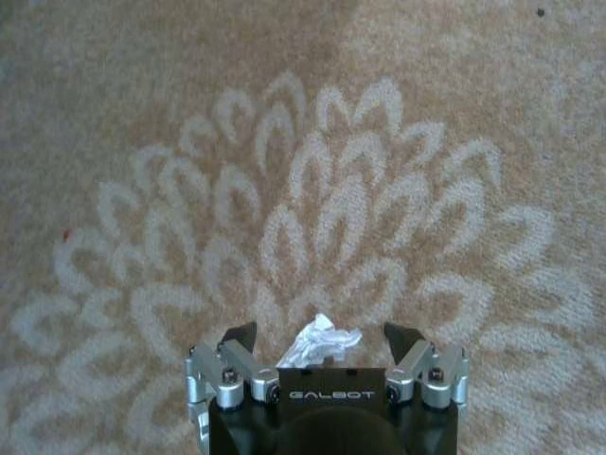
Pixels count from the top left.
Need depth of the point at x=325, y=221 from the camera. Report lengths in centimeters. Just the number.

24.0

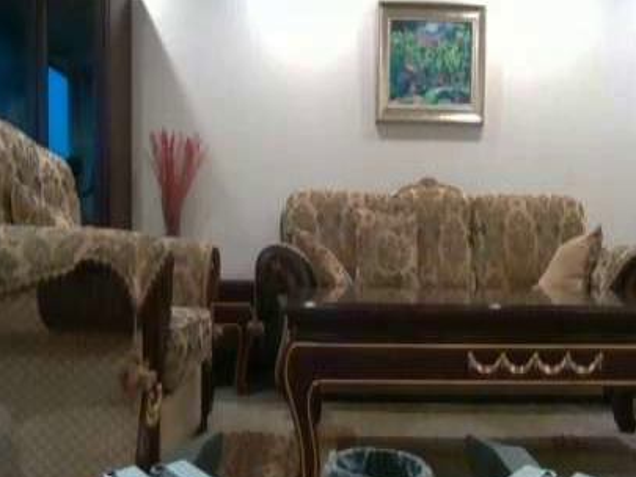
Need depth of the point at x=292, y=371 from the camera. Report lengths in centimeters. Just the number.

164.0

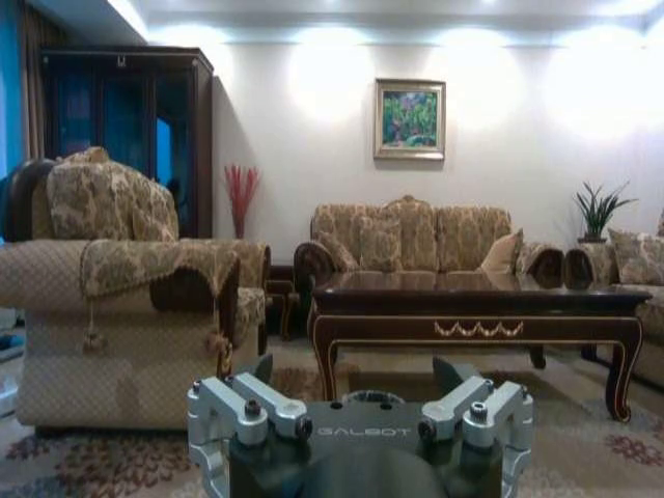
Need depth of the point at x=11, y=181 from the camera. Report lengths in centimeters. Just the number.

140.1

